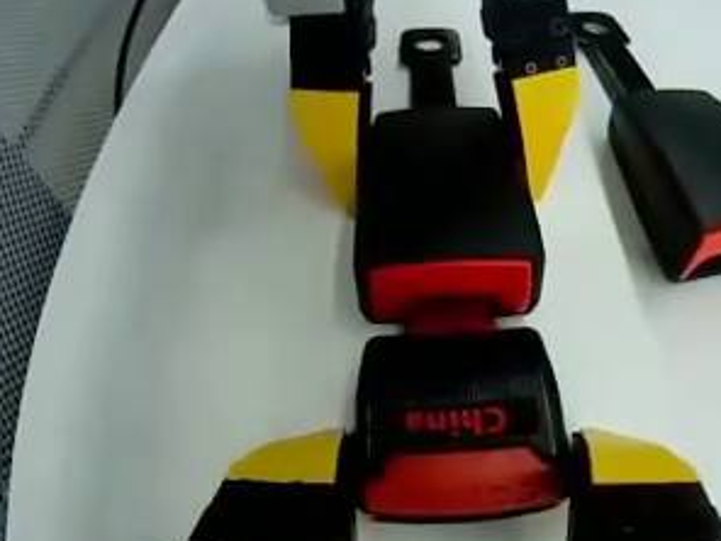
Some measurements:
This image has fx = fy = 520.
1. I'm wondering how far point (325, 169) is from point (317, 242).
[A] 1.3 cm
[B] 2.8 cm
[B]
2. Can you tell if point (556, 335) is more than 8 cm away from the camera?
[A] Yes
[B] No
[A]
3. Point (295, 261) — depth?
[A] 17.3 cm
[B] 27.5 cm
[A]
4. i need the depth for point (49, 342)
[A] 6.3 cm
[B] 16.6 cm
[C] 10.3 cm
[B]
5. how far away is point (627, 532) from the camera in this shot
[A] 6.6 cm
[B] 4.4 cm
[A]
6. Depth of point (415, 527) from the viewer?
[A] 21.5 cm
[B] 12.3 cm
[B]
